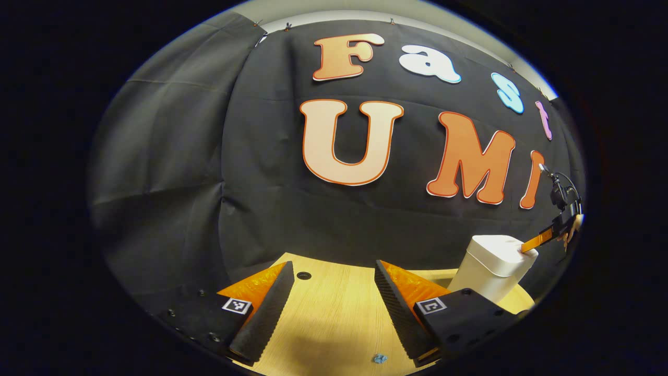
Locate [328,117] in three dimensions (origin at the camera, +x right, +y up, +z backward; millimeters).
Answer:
(-20, 283, -518)

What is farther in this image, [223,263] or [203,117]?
[223,263]

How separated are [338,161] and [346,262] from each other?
0.457 metres

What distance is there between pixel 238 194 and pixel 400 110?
0.640 m

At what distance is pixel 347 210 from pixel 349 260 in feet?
0.822

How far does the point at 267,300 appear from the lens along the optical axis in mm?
77

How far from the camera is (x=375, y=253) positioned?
59.7 centimetres

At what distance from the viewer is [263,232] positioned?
0.618 metres

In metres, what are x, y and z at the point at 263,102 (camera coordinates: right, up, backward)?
(-0.270, 0.388, -0.516)

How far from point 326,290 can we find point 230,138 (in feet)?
2.243

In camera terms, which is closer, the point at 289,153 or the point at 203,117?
the point at 203,117

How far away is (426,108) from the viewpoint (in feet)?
1.372

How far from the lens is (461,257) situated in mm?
512

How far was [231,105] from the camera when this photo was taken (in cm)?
45.7

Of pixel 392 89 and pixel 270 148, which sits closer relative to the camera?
pixel 392 89

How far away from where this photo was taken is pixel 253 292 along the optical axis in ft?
0.273

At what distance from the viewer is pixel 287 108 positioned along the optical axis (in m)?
0.569

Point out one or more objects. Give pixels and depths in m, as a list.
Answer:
- wooden bench [334, 313]: 0.360 m
